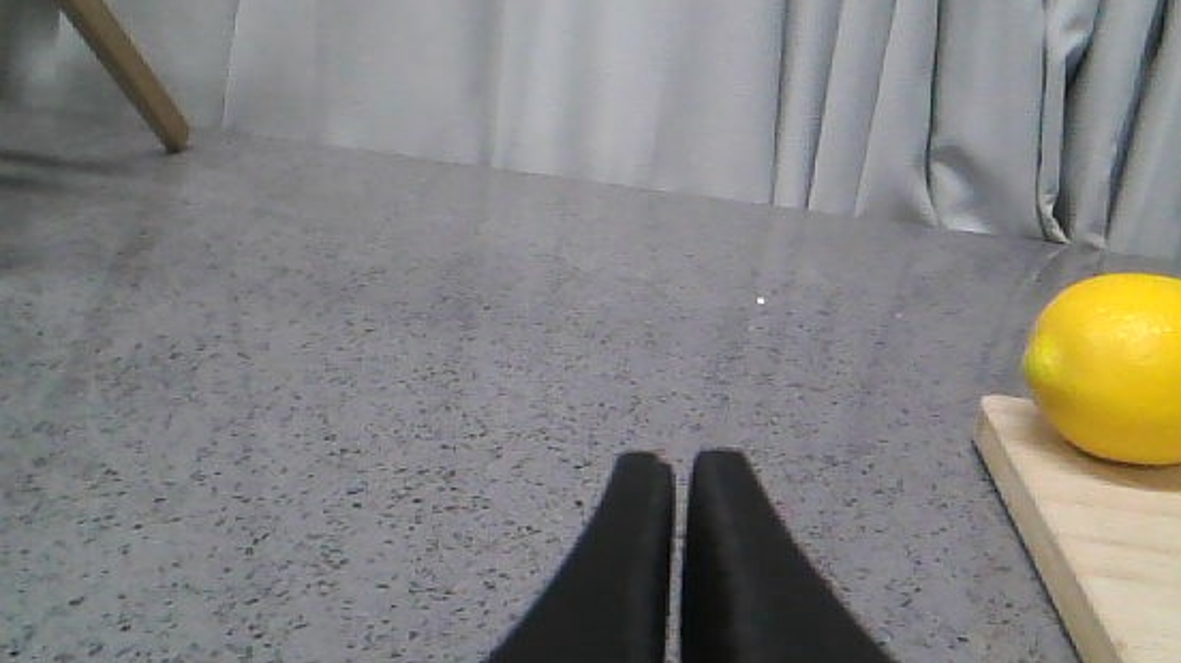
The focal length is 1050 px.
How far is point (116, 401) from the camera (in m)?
0.353
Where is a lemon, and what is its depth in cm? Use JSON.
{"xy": [1145, 366], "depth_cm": 33.6}
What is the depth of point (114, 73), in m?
0.591
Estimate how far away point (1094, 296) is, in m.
0.357
